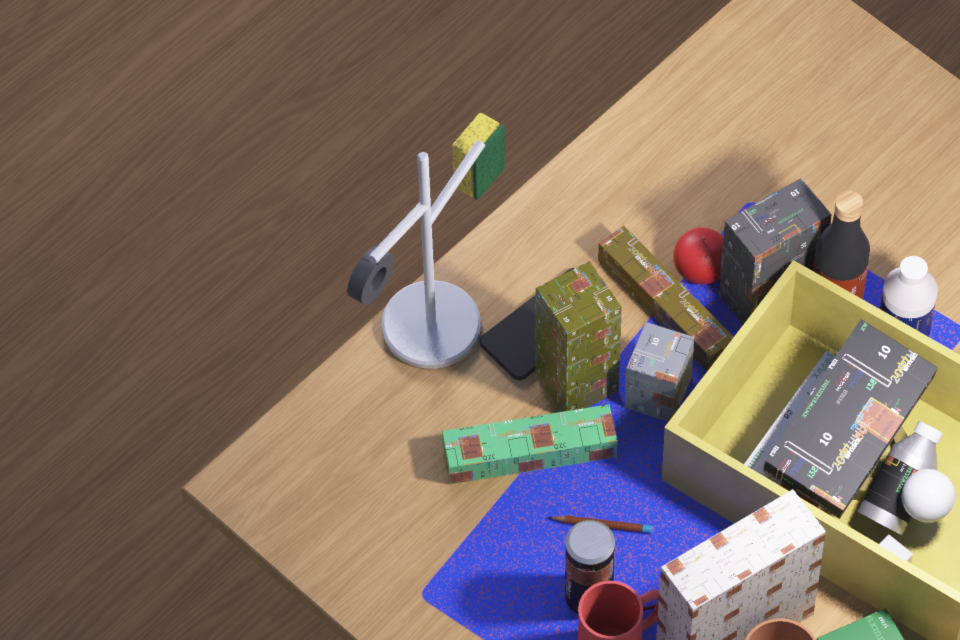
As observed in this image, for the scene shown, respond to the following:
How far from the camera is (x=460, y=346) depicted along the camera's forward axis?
415.2cm

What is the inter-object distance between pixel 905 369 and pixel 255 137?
140.7 cm

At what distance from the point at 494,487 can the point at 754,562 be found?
38.9cm

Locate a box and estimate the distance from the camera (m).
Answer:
[663,295], 4.153 m

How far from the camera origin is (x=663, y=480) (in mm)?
4073

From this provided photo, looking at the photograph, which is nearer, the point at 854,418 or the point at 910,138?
the point at 854,418

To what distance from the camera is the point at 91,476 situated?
4.83 metres

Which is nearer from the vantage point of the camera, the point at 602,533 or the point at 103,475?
the point at 602,533

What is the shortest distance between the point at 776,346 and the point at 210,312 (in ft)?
3.49

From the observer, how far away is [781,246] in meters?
4.05

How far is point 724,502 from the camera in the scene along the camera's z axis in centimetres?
402.1

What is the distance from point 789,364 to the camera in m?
4.15

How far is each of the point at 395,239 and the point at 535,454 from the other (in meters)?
0.31

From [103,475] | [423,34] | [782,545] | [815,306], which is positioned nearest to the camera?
[782,545]

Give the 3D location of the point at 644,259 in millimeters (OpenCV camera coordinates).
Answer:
(188, -69, 4178)

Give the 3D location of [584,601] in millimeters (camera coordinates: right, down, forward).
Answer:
(111, 300, 3885)

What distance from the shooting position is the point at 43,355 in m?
4.92

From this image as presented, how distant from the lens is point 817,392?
396.2 centimetres
